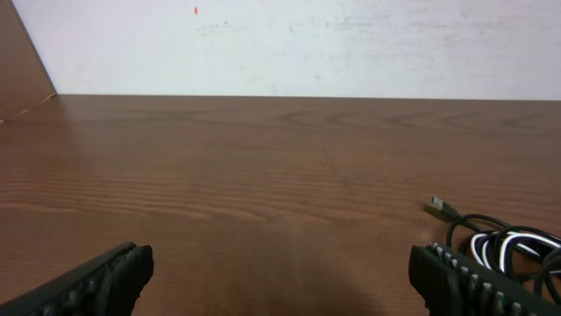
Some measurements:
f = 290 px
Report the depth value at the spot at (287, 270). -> Around 0.265 metres.
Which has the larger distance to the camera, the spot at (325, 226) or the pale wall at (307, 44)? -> The pale wall at (307, 44).
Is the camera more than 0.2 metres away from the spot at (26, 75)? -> Yes.
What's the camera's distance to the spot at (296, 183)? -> Around 0.369 metres.
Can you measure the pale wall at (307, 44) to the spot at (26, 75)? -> Around 0.568 metres.
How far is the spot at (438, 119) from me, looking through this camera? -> Around 0.510 metres.
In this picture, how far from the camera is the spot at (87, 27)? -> Around 0.554 metres.
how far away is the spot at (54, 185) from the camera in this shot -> Around 0.370 metres.
